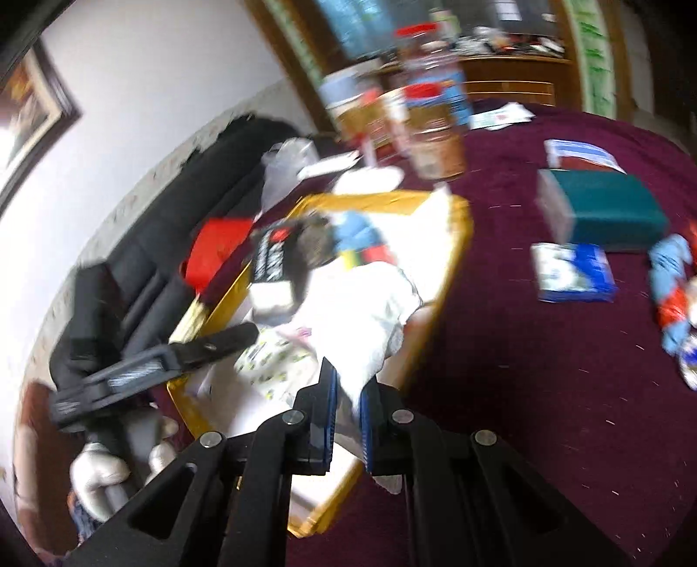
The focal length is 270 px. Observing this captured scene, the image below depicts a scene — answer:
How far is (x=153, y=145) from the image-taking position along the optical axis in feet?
3.082

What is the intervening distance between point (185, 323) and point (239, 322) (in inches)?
3.89

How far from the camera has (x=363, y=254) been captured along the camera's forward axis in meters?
0.235

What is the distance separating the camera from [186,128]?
3.407 ft

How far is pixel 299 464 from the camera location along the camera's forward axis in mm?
65

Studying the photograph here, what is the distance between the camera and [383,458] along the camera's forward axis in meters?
0.065

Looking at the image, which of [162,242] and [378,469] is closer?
[378,469]

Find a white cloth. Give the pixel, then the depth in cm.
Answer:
(366, 323), 11.8 cm

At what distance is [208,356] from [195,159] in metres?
1.325

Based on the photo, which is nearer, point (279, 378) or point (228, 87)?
point (279, 378)

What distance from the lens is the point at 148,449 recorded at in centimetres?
12.4

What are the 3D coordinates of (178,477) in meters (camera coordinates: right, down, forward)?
(-0.046, 0.050, 0.049)

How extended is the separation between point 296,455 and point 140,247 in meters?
1.191

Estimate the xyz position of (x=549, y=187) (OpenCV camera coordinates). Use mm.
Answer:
(205, -107, 198)

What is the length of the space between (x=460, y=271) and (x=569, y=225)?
0.388ft

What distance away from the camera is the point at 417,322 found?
0.183 m

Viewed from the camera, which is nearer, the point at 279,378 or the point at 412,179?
the point at 279,378

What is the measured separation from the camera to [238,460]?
6.3 centimetres
